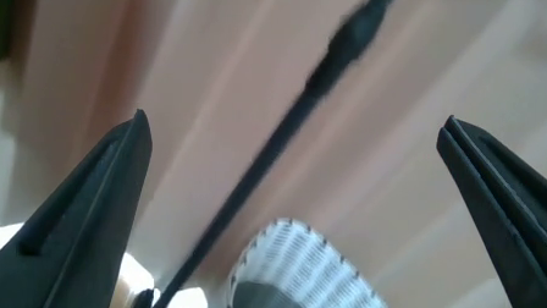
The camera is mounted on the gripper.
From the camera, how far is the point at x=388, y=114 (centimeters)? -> Roughly 65.2 cm from the viewpoint.
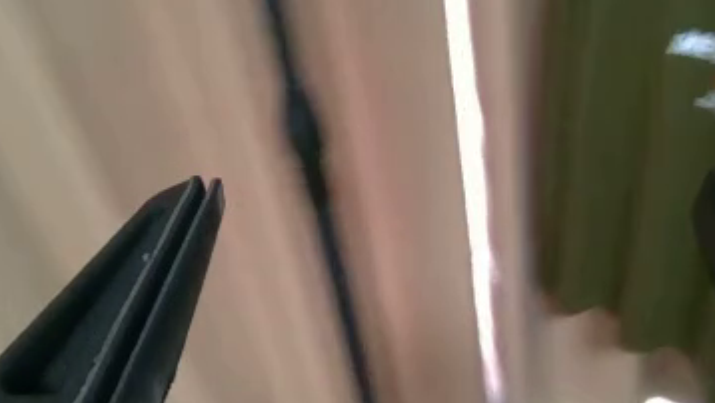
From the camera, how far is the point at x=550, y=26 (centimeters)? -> Roughly 62.5 cm from the viewpoint.
